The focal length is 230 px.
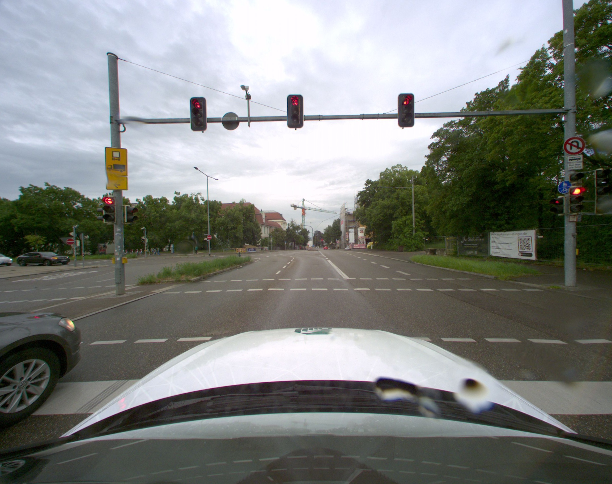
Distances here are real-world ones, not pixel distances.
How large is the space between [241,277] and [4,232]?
208 ft

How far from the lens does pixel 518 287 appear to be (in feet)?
25.0

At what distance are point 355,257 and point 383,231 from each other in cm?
2109

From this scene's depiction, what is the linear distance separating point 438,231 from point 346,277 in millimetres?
14232

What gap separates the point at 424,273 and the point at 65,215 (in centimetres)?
6106

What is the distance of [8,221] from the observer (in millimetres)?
43064

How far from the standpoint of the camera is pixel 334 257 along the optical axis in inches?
920

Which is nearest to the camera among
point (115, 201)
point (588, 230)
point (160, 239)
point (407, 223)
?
point (588, 230)

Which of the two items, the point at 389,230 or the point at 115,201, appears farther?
the point at 115,201

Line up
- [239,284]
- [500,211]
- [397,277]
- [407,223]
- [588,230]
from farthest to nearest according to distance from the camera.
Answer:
[407,223], [500,211], [588,230], [397,277], [239,284]

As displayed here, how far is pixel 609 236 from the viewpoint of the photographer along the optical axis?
10067 mm

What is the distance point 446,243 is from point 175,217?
193 feet

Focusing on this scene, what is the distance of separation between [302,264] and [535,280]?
12090 mm

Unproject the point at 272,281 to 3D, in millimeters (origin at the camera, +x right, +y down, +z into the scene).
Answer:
(-1497, 1608, 9073)

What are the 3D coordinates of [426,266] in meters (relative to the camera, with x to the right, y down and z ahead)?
(7.56, 1.64, 14.89)

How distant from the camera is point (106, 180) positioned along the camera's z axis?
7482 millimetres

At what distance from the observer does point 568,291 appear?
6975 mm

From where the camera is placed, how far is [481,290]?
23.4 feet

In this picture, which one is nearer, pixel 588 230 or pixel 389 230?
pixel 588 230

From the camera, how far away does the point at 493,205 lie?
1527 centimetres

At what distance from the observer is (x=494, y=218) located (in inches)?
631

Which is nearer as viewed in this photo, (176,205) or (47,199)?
(47,199)

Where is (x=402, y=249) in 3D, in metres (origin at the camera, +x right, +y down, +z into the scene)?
(13.41, 1.31, 33.44)
